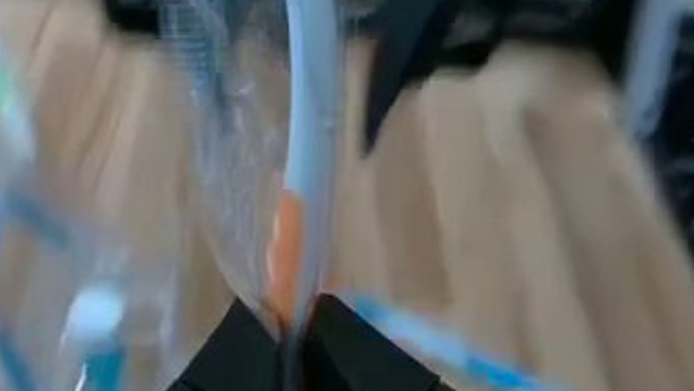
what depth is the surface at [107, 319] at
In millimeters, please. 266 mm
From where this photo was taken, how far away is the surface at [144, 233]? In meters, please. 0.417 m
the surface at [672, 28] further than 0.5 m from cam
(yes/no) Yes
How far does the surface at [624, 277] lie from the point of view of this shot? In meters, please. 0.500 m
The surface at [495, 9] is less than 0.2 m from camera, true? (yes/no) No
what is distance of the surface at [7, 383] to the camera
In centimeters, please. 32.8 cm
